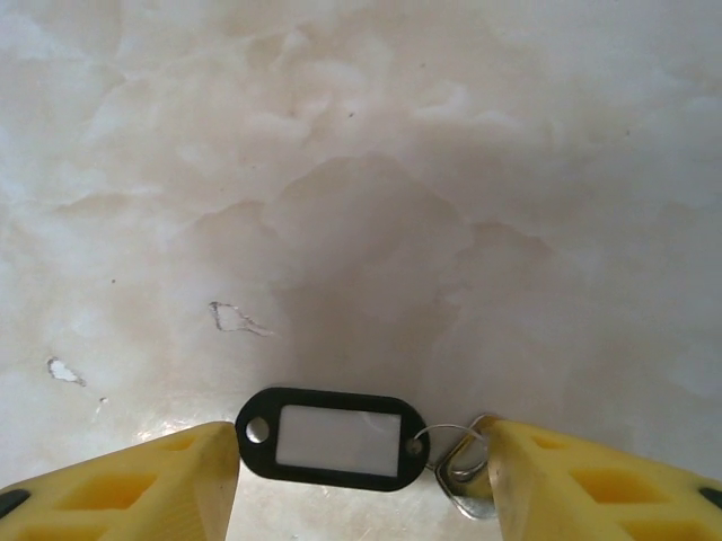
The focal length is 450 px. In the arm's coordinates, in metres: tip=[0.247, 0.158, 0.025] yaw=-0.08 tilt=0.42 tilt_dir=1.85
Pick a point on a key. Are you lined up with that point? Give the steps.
Key: at (340, 437)
Where the gripper would land: (374, 412)
Gap right in the image ~ -0.008 m
Gap up in the image ~ -0.007 m
Image right, in the arm's axes = (cos(yaw), sin(yaw)) = (cos(-0.08), sin(-0.08)) = (0.997, -0.080)
Image up, in the arm's axes = (-sin(yaw), cos(yaw)) = (0.080, 0.997)
Move = gap right * image right + gap up * image up = -0.008 * (0.997, -0.080) + (-0.007) * (0.080, 0.997) = (-0.009, -0.006) m
Target = tip + move = (0.247, 0.158) + (-0.009, -0.006) = (0.238, 0.152) m
Length of the move = sqrt((-0.009)**2 + (-0.006)**2) = 0.011 m
Lined up (within 0.02 m)? 0.011 < 0.02, so yes
